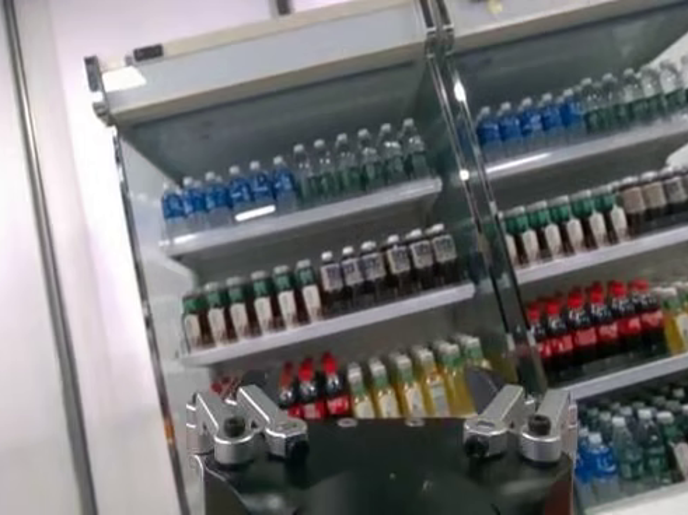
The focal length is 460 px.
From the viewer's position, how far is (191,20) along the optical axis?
2.341 metres

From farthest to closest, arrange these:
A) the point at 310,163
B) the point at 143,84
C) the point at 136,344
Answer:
the point at 136,344 → the point at 310,163 → the point at 143,84

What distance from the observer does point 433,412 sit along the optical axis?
1.316 metres

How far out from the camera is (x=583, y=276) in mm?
1669

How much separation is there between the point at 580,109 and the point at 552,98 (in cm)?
9.6

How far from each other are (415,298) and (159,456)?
132.0 centimetres

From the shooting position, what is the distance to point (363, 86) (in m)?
1.450

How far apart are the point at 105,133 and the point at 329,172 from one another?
4.366 feet

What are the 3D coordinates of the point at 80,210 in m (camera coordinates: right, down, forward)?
(-1.201, -0.213, 2.098)

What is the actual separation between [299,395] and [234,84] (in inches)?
35.73

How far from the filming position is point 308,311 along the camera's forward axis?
1.371m

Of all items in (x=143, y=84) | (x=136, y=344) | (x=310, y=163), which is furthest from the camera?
(x=136, y=344)

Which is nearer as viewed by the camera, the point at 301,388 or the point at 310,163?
the point at 301,388

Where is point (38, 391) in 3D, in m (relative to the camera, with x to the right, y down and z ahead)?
(-1.277, 0.559, 1.905)

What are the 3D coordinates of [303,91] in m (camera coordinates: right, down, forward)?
(-0.124, -0.506, 1.418)

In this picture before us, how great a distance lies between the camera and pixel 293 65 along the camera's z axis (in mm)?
1327

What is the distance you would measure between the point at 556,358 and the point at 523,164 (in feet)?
1.965

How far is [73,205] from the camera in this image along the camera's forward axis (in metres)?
2.109

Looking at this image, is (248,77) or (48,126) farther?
(48,126)

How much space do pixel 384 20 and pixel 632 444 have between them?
140.5 cm

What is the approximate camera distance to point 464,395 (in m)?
1.331

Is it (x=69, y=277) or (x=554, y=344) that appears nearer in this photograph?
(x=554, y=344)

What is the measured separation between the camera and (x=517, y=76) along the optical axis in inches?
62.41
